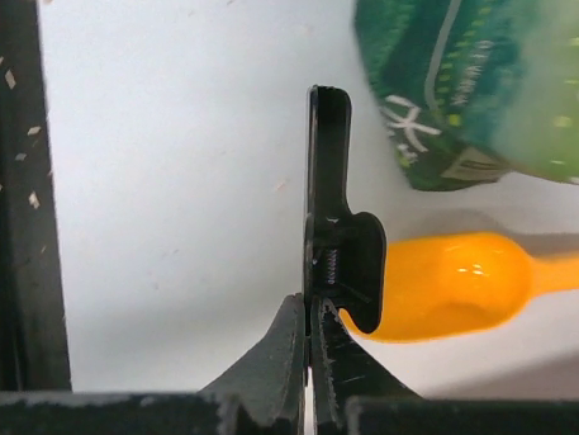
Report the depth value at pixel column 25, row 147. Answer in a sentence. Its depth is about 30.4 centimeters.
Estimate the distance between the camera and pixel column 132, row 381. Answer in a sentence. I'd estimate 31.5 centimeters.
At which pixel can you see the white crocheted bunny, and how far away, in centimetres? I don't see a white crocheted bunny.
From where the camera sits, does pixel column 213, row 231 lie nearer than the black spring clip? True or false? False.
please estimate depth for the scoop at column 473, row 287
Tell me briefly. 30.3 centimeters or so.
